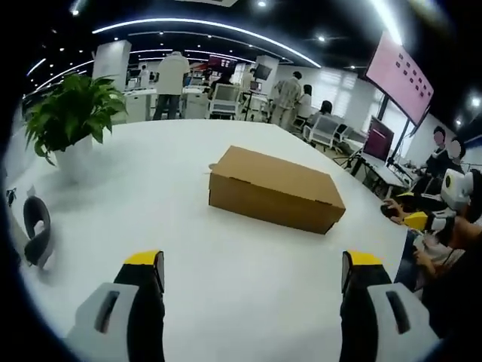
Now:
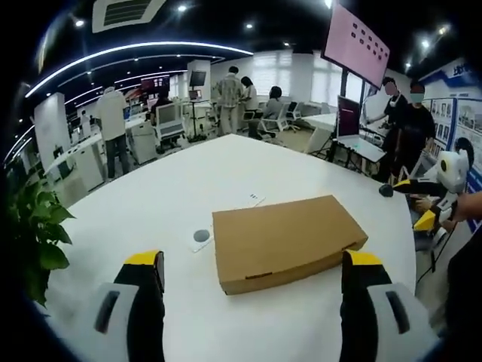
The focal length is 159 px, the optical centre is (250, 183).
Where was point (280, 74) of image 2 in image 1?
[340, 94]
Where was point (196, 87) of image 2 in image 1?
[259, 80]
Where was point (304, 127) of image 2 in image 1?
[346, 153]
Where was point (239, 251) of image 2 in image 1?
[235, 165]
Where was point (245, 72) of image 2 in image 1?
[309, 82]
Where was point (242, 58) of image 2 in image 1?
[309, 68]
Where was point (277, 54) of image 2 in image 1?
[342, 75]
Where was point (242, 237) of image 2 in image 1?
[242, 161]
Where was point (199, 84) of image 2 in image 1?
[262, 77]
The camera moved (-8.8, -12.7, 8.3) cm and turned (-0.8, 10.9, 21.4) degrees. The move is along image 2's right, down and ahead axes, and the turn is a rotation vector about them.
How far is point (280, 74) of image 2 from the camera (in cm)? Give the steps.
In image 1: (340, 94)
Lens distortion: too large to triangulate
Depth ≈ 402.3 cm
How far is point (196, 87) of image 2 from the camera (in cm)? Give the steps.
In image 1: (259, 80)
Lens distortion: too large to triangulate
Depth ≈ 298.9 cm
